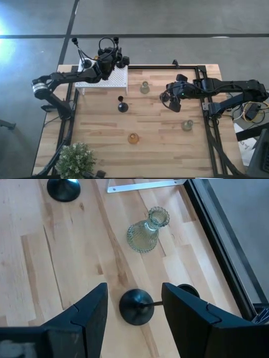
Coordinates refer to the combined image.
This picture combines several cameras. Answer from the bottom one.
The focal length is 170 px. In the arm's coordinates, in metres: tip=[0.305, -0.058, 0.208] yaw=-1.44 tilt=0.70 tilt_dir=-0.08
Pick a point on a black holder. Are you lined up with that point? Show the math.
Black holder: pixel (136, 306)
Where the gripper would land if lowered straight down: (107, 310)
Offset right in the image ≈ 0.052 m
Offset up in the image ≈ 0.005 m
Image right, in the arm's axes = (cos(yaw), sin(yaw)) = (cos(-1.44), sin(-1.44)) = (0.130, -0.991)
Image up, in the arm's axes = (-sin(yaw), cos(yaw)) = (0.991, 0.130)
Move = offset right × image right + offset up × image up = 0.052 × (0.130, -0.991) + 0.005 × (0.991, 0.130) = (0.012, -0.051) m
New position = tip + move = (0.305, -0.058) + (0.012, -0.051) = (0.317, -0.109) m
Length of the move = √(0.012² + (-0.051)²) = 0.052 m
Lined up (within 0.02 m)? 0.052 ≥ 0.02, so no
